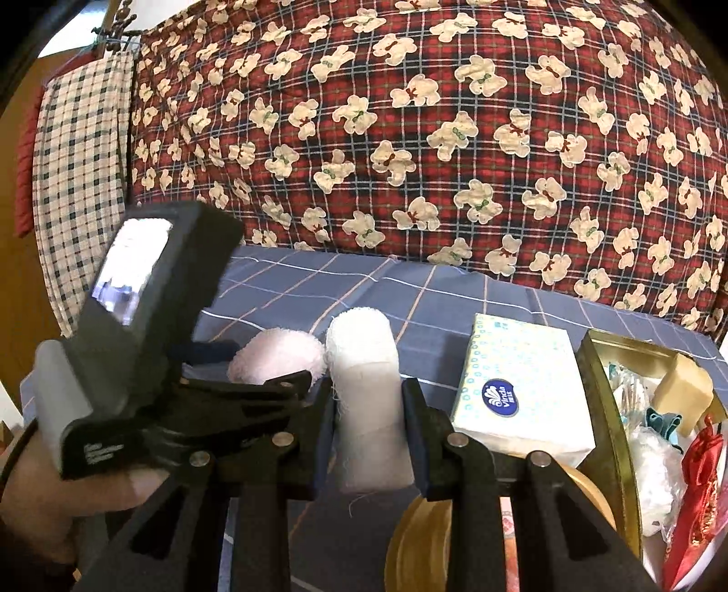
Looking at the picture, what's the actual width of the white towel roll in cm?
Probably around 2.5 centimetres.
